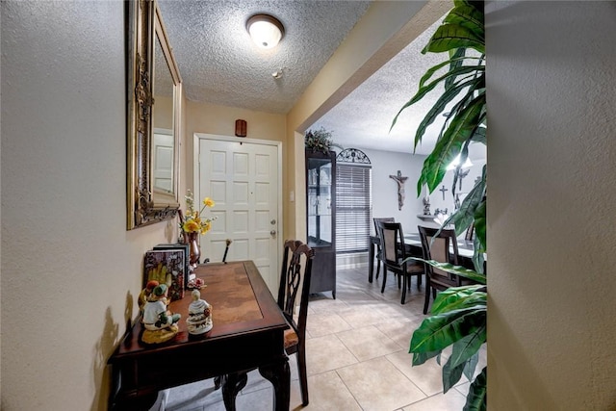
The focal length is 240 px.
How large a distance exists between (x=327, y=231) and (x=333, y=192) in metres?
0.54

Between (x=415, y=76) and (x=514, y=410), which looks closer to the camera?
(x=514, y=410)

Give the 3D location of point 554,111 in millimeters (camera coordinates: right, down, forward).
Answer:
(577, -221, 562)

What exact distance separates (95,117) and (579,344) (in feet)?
4.28

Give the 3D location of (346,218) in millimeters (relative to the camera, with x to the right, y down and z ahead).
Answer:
(780, 270, 4809)

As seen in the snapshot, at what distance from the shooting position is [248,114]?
2871 mm

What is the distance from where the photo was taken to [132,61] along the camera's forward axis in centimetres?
91

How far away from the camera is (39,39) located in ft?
1.52

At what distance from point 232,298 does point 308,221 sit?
2.11 meters

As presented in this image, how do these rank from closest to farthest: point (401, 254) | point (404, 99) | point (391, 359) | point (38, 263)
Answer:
point (38, 263)
point (391, 359)
point (404, 99)
point (401, 254)

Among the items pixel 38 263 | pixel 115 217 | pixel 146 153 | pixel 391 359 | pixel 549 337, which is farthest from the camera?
pixel 391 359

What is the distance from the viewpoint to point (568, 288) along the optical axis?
1.74ft

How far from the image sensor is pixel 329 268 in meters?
3.23

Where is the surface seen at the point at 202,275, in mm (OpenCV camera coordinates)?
(-716, 478, 1634)

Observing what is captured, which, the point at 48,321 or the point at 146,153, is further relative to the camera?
the point at 146,153

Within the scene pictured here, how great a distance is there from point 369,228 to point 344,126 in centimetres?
225

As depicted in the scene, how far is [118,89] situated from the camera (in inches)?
33.0

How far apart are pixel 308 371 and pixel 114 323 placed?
1.49 m

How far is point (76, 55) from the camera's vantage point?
1.92ft

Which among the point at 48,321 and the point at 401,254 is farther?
the point at 401,254

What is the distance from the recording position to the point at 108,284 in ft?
2.46

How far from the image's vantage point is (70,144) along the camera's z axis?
1.86 feet

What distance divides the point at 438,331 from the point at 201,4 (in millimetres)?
1968
